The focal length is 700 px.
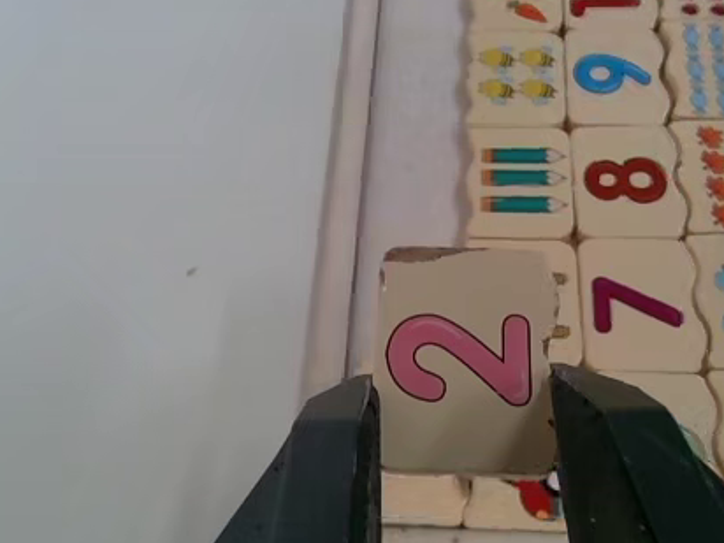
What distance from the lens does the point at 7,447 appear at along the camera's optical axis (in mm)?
171

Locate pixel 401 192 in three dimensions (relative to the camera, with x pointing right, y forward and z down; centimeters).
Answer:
(1.1, 19.1, -2.1)

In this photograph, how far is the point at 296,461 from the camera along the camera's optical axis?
7.4 centimetres

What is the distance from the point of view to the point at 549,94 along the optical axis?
0.197 meters

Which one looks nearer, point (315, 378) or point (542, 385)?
point (542, 385)

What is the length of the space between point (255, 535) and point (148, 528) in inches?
4.08

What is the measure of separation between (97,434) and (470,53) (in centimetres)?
14.8

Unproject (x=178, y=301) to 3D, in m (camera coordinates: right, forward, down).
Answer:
(-0.048, 0.185, 0.008)

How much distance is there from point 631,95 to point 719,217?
0.144ft

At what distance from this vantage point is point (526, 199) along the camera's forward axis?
0.181m

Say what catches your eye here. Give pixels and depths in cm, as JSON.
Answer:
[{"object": "puzzle board", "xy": [343, 181], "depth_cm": 19.5}]

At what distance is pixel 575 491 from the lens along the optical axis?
0.283 feet

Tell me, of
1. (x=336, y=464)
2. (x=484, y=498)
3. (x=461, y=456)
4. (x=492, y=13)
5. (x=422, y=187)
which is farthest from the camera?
(x=492, y=13)

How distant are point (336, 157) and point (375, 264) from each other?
0.038m

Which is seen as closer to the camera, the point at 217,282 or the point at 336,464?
the point at 336,464

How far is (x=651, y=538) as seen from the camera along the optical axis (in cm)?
6.1

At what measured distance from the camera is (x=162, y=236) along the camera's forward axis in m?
0.195

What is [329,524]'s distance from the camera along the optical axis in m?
0.065
